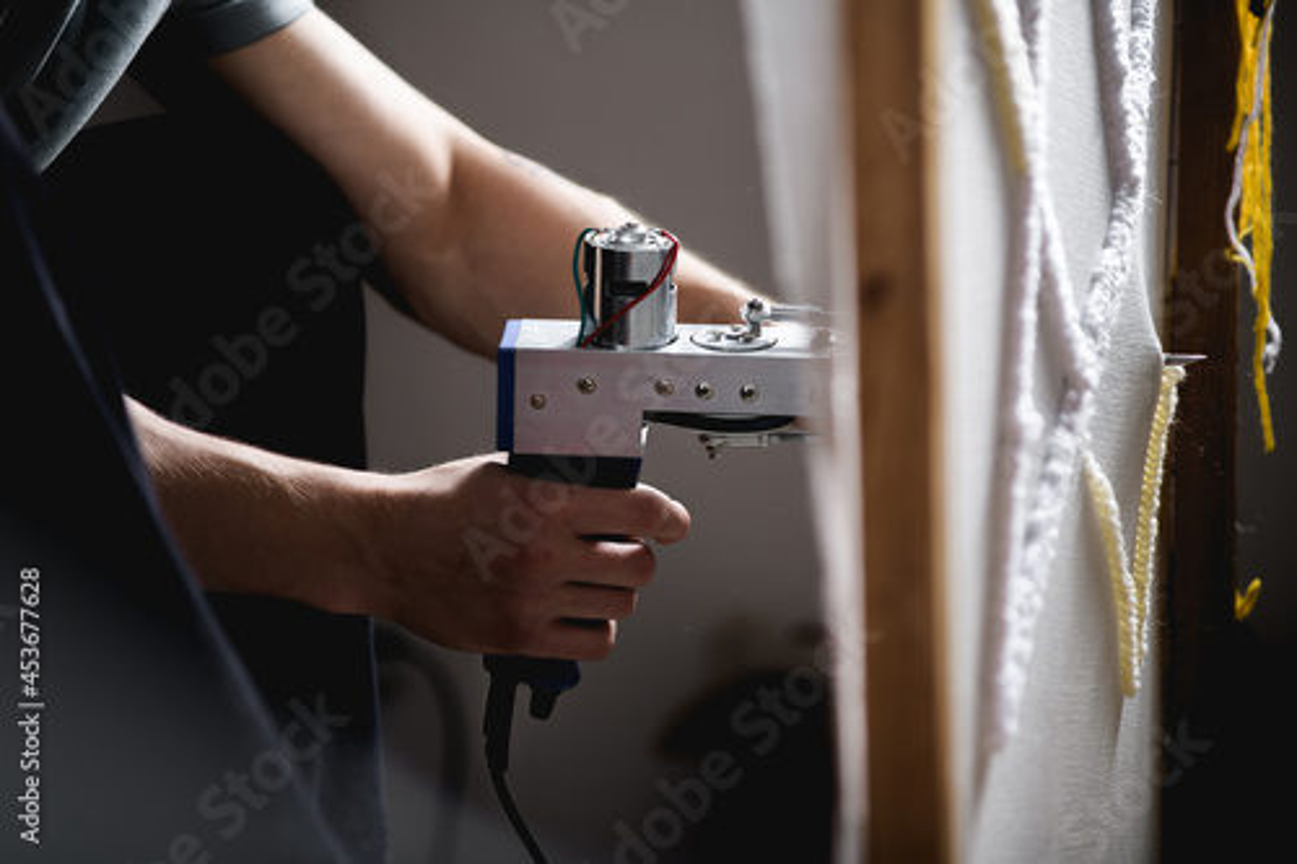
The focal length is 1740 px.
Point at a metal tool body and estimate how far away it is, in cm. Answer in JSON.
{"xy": [631, 390], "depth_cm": 75.7}
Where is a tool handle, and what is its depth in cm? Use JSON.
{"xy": [538, 665], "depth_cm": 89.8}
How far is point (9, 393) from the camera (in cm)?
76.8
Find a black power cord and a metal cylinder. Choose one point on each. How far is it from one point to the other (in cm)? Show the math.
Black power cord: at (504, 722), depth ~ 92.1 cm
Metal cylinder: at (631, 286), depth ~ 75.8 cm
Offset across the image ~ 22.8 cm
Depth offset = 92.1 - 75.8 = 16.3 cm
Total distance = sqrt(offset across the image**2 + depth offset**2) = sqrt(22.8**2 + 16.3**2) = 28.0 cm
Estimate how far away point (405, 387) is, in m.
1.029
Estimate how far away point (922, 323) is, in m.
0.559
